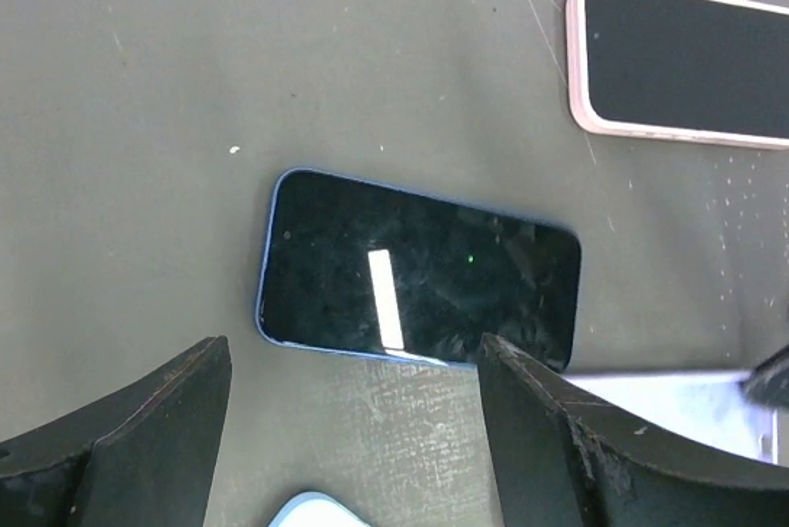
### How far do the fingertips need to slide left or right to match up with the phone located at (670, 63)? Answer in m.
Right: 0.159 m

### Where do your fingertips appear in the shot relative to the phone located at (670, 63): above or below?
Below

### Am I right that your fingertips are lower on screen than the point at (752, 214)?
Yes

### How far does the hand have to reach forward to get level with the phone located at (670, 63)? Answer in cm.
Around 18.4 cm

